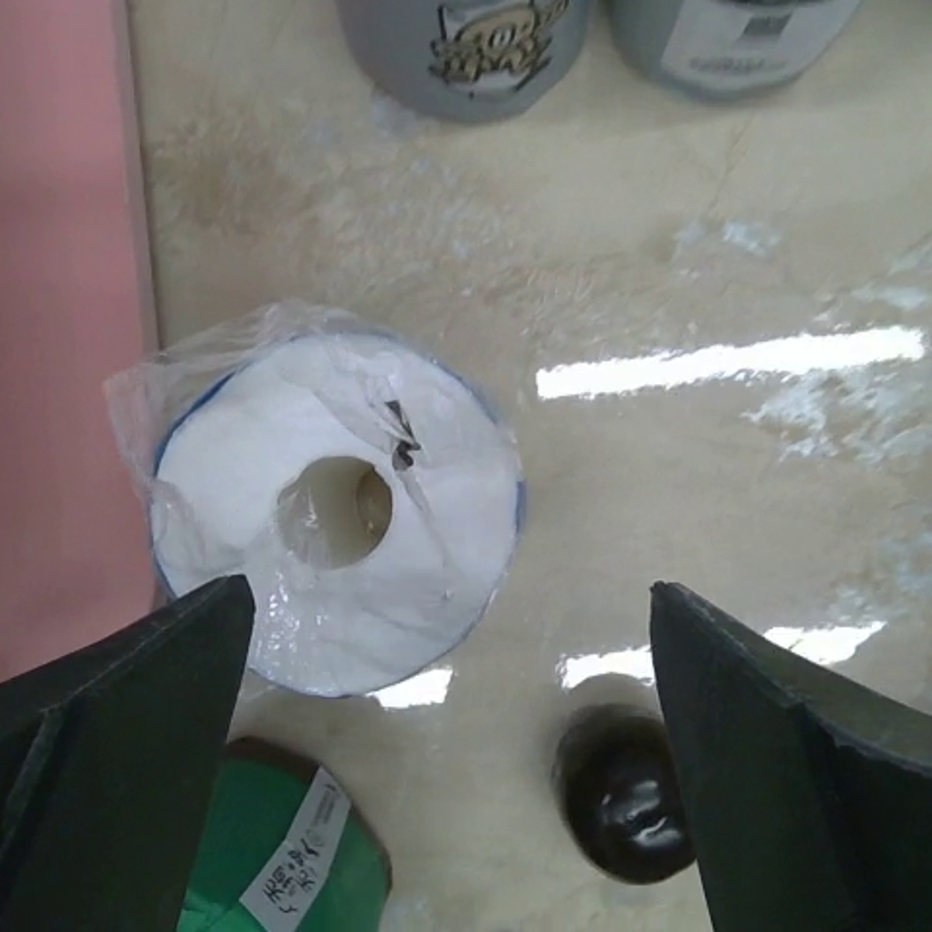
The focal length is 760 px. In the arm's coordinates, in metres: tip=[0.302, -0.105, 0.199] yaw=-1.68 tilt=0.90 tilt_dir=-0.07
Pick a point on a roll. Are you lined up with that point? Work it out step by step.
Roll: pixel (342, 470)
Where the gripper would land if lowered straight down: (471, 569)
Gap right in the image ≈ -0.042 m
Gap up in the image ≈ 0.031 m
Image right, in the arm's axes = (cos(yaw), sin(yaw)) = (cos(-1.68), sin(-1.68)) = (-0.109, -0.994)
Image up, in the arm's axes = (-sin(yaw), cos(yaw)) = (0.994, -0.109)
Move = gap right × image right + gap up × image up = -0.042 × (-0.109, -0.994) + 0.031 × (0.994, -0.109) = (0.035, 0.038) m
Target = tip + move = (0.302, -0.105) + (0.035, 0.038) = (0.337, -0.067) m
Distance to move = √(0.035² + 0.038²) = 0.052 m
Lined up (within 0.02 m)? 0.052 ≥ 0.02, so no
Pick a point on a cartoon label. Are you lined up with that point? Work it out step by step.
Cartoon label: pixel (492, 47)
Where the gripper would land if lowered straight down: (471, 569)
Gap right in the image ≈ 0.005 m
Gap up in the image ≈ 0.184 m
Image right, in the arm's axes = (cos(yaw), sin(yaw)) = (cos(-1.68), sin(-1.68)) = (-0.109, -0.994)
Image up, in the arm's axes = (-sin(yaw), cos(yaw)) = (0.994, -0.109)
Move = gap right × image right + gap up × image up = 0.005 × (-0.109, -0.994) + 0.184 × (0.994, -0.109) = (0.182, -0.025) m
Target = tip + move = (0.302, -0.105) + (0.182, -0.025) = (0.484, -0.130) m
Distance to move = √(0.182² + (-0.025)²) = 0.184 m
Lined up (within 0.02 m)? 0.184 ≥ 0.02, so no
